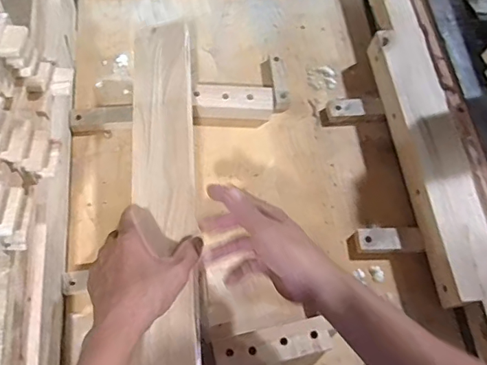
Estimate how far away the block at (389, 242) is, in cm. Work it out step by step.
Edge pixels: (355, 242), (422, 238)
Actual size ~ 9.1 cm
Apparent size = sqrt((422 - 355)**2 + (242 - 238)**2) = 67 px
Focal length ~ 470 px
Distance from the camera = focal length * actual size / apparent size = 470 * 9.1 / 67 = 63.8 cm
